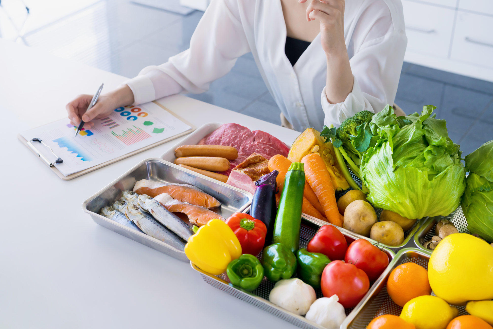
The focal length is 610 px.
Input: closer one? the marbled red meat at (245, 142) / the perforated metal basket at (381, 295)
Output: The perforated metal basket
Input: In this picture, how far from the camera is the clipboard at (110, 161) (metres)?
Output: Roughly 1.096 metres
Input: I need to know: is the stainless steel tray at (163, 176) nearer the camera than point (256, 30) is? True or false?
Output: True
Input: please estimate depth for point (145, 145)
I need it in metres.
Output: Roughly 1.140 metres
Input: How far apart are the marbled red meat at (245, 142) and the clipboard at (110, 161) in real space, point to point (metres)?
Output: Roughly 0.246 metres
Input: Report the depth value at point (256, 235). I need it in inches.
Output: Roughly 33.0 inches
